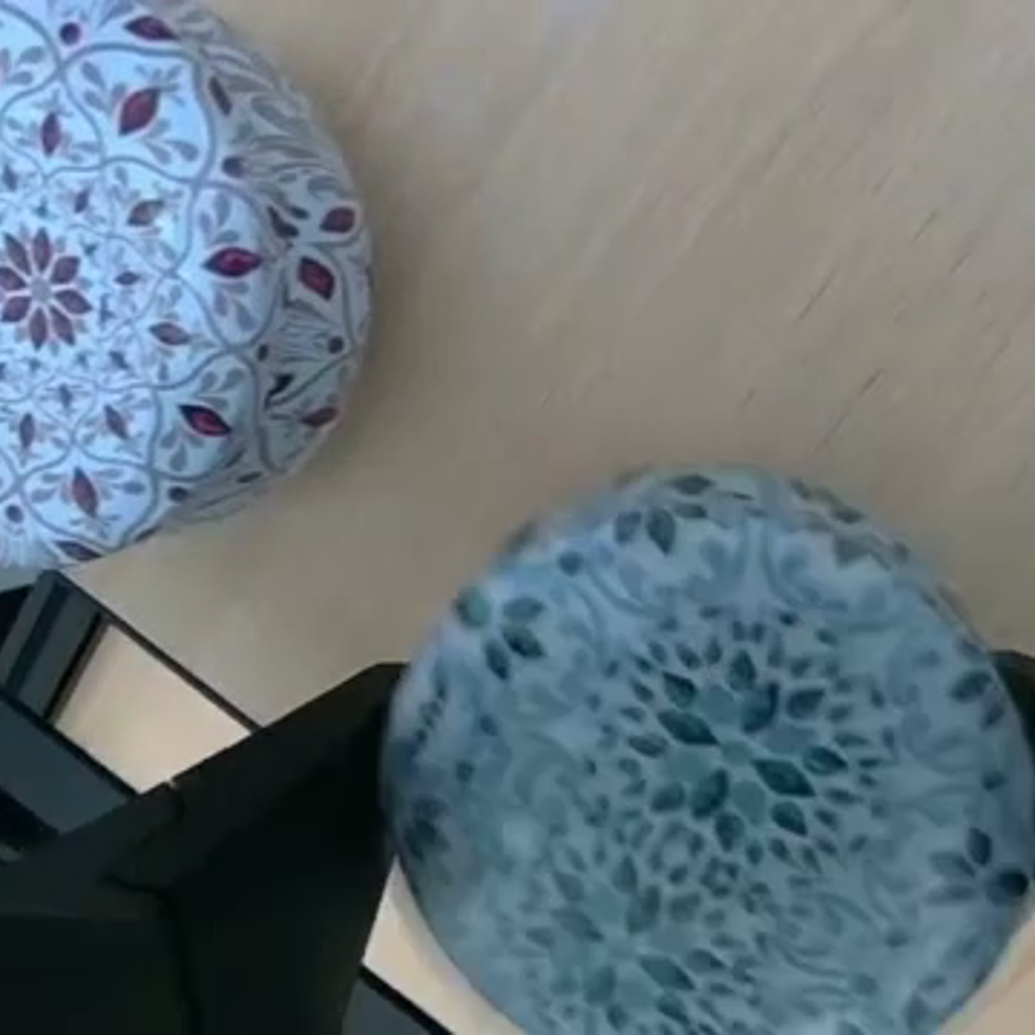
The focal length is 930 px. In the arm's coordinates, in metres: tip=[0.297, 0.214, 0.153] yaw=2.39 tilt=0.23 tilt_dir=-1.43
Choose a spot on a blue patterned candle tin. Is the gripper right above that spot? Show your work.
Blue patterned candle tin: pixel (714, 754)
Spot straight below the gripper: (688, 689)
Error right in the picture ~ 0.005 m
Error up in the picture ~ 0.009 m (measured in the arm's xy plane; from this camera angle, the point appears below the landing spot)
Picture right, in the arm's axes = (cos(yaw), sin(yaw)) = (cos(2.39), sin(2.39)) = (-0.731, 0.683)
Picture up, in the arm's axes = (-sin(yaw), cos(yaw)) = (-0.683, -0.731)
Move = error right * picture right + error up * picture up = 0.005 * (-0.731, 0.683) + 0.009 * (-0.683, -0.731) = (-0.010, -0.003) m
Goal = tip + move = (0.297, 0.214) + (-0.010, -0.003) = (0.287, 0.211) m
Distance to move = sqrt((-0.010)**2 + (-0.003)**2) = 0.010 m
Lined up (within 0.02 m)? 0.010 < 0.02, so yes
